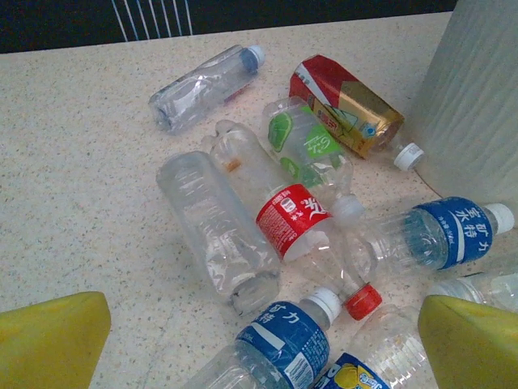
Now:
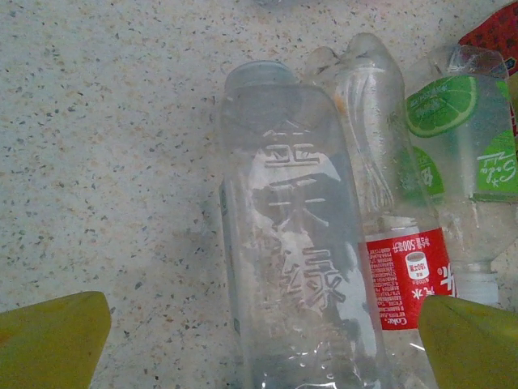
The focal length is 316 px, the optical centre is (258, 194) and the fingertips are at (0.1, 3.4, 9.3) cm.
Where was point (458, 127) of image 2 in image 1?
[288, 136]
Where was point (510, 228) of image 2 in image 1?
[341, 167]
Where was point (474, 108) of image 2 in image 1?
[291, 124]
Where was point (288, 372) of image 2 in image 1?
[219, 262]
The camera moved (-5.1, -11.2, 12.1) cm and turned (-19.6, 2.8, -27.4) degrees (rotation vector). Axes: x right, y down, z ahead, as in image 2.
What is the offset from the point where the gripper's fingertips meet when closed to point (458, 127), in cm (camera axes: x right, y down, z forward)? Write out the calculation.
Match in image 1: (288, 136)
Lens distortion: small
With the camera's turn undone = (288, 136) rotated by (19.6, -2.8, 27.4) degrees = (329, 37)
Disparity in x = 329 − 458 = -129 px
Pixels from centre = 329 − 258 = 71 px
Depth = (focal length × move right − pixels from centre × move ahead) / disparity = (316 × (-5.1) − 71 × 12.1) / (-129) = (-1611.6 − 859.1) / (-129) = -2470.7 / (-129) = 19.2 cm
Right of the camera = (x − centre x) × depth / focal length = (458 − 258) × 19.2 / 316 = 12.2 cm
Down from the camera = (y − centre y) × depth / focal length = (127 − 194) × 19.2 / 316 = -4.1 cm
Offset = (right, down, depth) − fingertips = (12.2, -4.1, 19.2) − (0.1, 3.4, 9.3) = (12.1, -7.5, 9.9) cm
Is that point where the fingertips would close? no
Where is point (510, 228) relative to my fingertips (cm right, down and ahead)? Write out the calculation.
Match in image 1: (341, 167)
Lens distortion: small
With the camera's turn undone = (341, 167) rotated by (19.6, -2.8, 27.4) degrees = (360, 98)
Disparity in x = 360 − 510 = -150 px
Pixels from centre = 360 − 258 = 102 px
Depth = (focal length × move right − pixels from centre × move ahead) / disparity = (316 × (-5.1) − 102 × 12.1) / (-150) = (-1611.6 − 1234.2) / (-150) = -2845.8 / (-150) = 19.0 cm
Right of the camera = (x − centre x) × depth / focal length = (510 − 258) × 19.0 / 316 = 15.2 cm
Down from the camera = (y − centre y) × depth / focal length = (228 − 194) × 19.0 / 316 = 2.0 cm
Offset = (right, down, depth) − fingertips = (15.2, 2.0, 19.0) − (0.1, 3.4, 9.3) = (15.1, -1.4, 9.7) cm
Is that point where the fingertips would close? no
